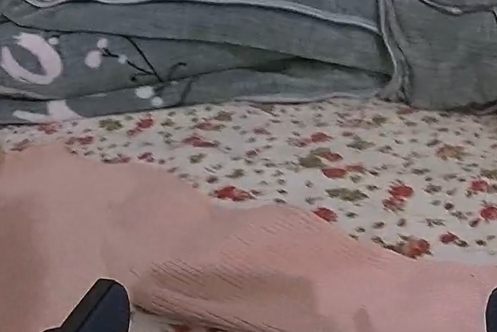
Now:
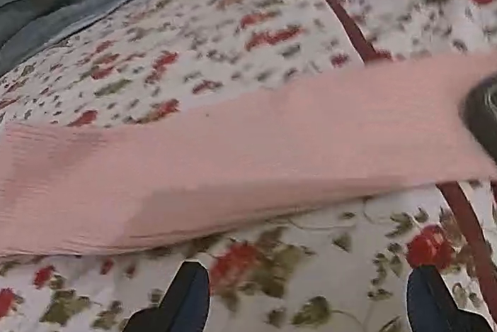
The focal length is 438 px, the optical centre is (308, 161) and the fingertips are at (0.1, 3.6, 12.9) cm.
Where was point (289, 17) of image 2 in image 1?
out of view
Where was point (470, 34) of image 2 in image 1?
out of view
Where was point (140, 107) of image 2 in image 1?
[388, 233]
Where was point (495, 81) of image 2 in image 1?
out of view
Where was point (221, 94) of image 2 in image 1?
[470, 255]
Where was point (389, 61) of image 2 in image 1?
out of view
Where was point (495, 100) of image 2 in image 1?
out of view
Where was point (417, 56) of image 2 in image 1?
out of view
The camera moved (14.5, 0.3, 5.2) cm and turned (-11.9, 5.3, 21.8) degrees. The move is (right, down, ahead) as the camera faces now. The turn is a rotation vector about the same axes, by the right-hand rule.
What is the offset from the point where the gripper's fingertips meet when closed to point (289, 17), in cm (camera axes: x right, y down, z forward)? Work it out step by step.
Match in image 1: out of view, so can't triangulate
Depth ≈ 30.9 cm
Right of the camera ≈ -1.5 cm
Down from the camera ≈ -10.6 cm
Offset = (right, down, depth) - fingertips = (-1.5, -10.6, 30.9) - (0.1, 3.6, 12.9) = (-1.6, -14.2, 18.0) cm
Between the fingers? no
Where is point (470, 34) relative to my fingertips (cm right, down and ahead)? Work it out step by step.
Match in image 1: out of view, so can't triangulate
Depth ≈ 22.7 cm
Right of the camera ≈ 9.1 cm
Down from the camera ≈ -7.2 cm
Offset = (right, down, depth) - fingertips = (9.1, -7.2, 22.7) - (0.1, 3.6, 12.9) = (9.0, -10.8, 9.8) cm
Between the fingers? no
